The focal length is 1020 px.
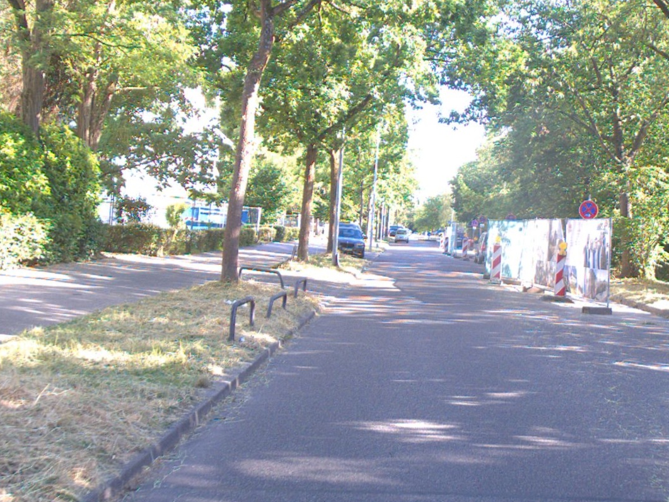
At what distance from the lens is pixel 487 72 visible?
3182 centimetres

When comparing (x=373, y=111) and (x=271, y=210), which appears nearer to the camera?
(x=373, y=111)

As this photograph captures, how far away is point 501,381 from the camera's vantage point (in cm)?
1061

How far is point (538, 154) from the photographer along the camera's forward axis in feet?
157

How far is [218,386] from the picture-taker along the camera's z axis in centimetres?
912

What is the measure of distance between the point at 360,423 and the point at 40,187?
1675cm

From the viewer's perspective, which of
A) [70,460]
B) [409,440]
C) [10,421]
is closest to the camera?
[70,460]

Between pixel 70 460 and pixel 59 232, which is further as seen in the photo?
pixel 59 232

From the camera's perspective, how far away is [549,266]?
26878mm

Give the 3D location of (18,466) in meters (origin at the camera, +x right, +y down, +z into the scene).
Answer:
(-1.69, 1.10, 5.55)

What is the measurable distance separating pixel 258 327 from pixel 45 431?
7.03m

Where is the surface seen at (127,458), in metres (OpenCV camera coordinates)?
(-1.26, 1.20, 6.30)

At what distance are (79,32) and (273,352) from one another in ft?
46.1

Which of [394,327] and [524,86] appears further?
[524,86]

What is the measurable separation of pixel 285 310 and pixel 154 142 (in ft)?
75.5

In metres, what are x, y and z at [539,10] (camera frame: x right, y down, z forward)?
(6.80, -7.61, 33.40)

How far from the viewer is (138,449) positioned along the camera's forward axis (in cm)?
647

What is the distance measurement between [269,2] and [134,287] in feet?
24.9

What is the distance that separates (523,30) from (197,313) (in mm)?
27337

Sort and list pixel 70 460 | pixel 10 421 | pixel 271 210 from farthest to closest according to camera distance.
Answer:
pixel 271 210, pixel 10 421, pixel 70 460

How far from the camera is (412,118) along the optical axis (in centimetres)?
4174

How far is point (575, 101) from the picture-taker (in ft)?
132

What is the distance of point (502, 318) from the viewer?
18399 millimetres
